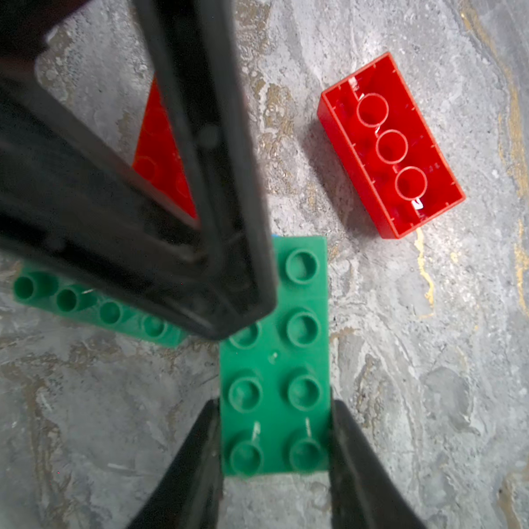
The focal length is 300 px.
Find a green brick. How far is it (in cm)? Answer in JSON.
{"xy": [274, 357], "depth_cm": 8.1}
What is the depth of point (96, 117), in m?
0.145
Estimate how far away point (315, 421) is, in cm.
8.0
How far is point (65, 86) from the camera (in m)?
0.145
